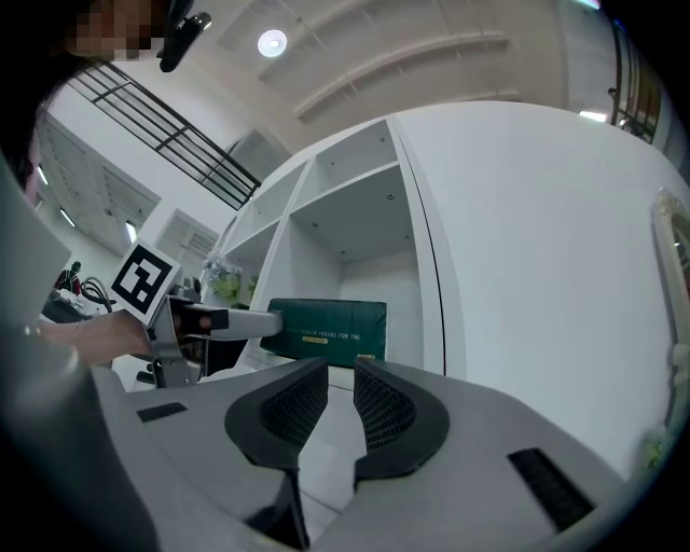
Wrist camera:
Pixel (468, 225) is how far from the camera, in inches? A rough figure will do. Approx. 14 in.
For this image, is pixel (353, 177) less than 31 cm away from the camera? No.
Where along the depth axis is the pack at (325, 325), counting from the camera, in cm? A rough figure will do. Approx. 18 cm.
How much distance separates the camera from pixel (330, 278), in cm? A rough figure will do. Approx. 46 cm.
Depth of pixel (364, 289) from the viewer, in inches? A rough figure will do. Approx. 18 in.
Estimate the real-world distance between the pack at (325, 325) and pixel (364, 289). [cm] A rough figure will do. Approx. 28 cm.
